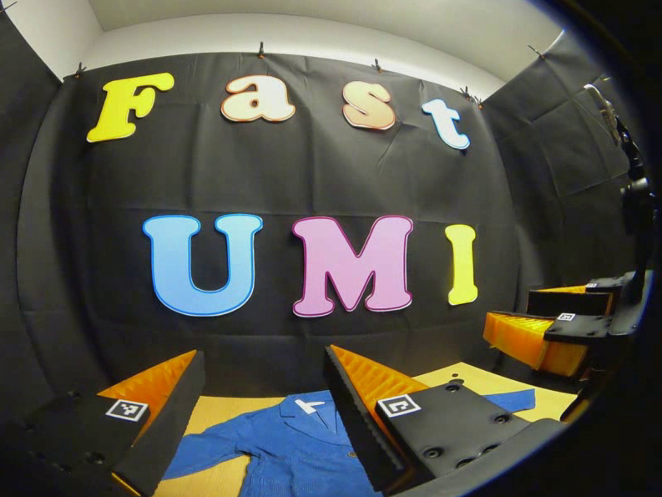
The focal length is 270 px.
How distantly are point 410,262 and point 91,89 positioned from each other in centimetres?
136.9

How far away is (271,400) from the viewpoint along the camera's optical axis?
70.4 cm

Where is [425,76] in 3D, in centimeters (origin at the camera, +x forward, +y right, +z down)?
(107.8, 58.6, -98.4)

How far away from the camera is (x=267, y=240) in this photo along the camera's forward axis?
28.05 inches

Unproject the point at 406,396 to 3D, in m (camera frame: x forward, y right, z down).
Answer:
(0.083, 0.033, 0.061)

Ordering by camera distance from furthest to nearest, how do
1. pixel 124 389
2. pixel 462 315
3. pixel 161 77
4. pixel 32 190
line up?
pixel 462 315 > pixel 161 77 > pixel 32 190 > pixel 124 389

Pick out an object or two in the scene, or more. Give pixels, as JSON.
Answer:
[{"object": "yellow table", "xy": [217, 489]}, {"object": "dark stand", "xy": [634, 205]}, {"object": "blue button-front jacket", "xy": [292, 456]}]

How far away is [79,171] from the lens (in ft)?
1.738

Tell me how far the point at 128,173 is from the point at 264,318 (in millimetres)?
639

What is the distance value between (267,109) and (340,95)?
271 mm

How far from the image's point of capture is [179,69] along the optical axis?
2.074 feet

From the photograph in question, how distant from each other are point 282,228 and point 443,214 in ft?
1.834

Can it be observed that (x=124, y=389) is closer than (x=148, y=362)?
Yes

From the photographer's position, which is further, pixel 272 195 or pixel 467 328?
pixel 467 328

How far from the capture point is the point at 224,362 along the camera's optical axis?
0.679 m

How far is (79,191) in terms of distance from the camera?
0.533 metres

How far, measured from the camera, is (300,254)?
0.736 meters

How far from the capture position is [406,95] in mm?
872
